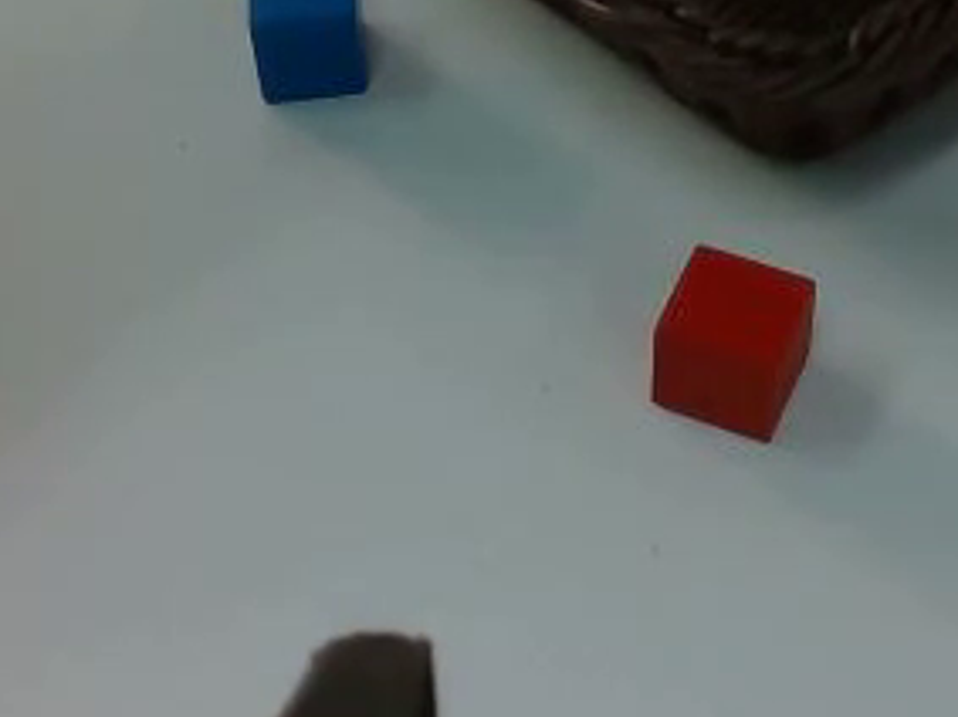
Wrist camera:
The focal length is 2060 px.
### To move the red cube at x=736, y=329 toward the middle of the image, do I slide it left or right? Return JSON.
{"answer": "left"}

### Suppose the left side of the image were blacked out. Would the red cube at x=736, y=329 be hidden? Return JSON.
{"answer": "no"}

